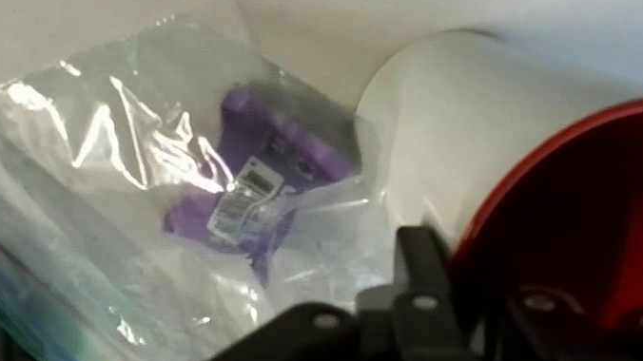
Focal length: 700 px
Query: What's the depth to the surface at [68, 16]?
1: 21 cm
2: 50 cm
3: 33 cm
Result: 1
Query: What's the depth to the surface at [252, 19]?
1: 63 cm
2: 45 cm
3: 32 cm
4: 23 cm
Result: 4
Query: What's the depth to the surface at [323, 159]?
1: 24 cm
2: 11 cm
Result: 1
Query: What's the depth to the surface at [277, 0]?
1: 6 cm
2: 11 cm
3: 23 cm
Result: 3
